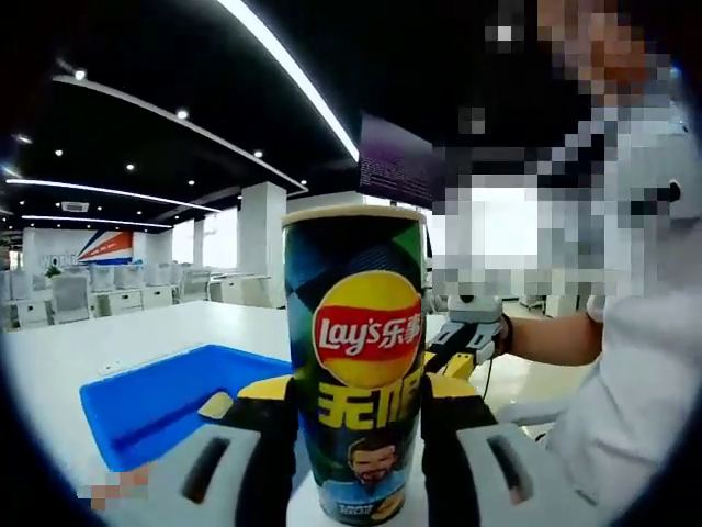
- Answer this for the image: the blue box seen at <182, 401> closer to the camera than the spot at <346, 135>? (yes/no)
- Yes
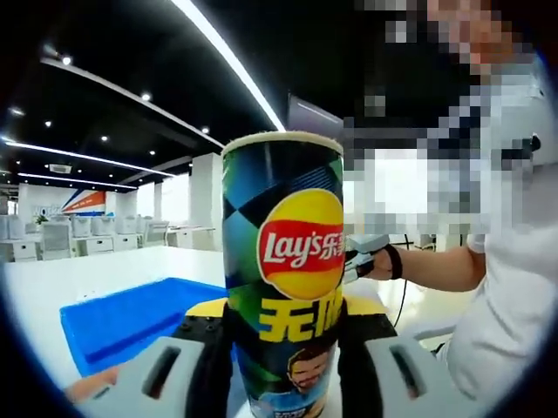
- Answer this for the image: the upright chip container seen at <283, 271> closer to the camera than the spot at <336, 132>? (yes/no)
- Yes
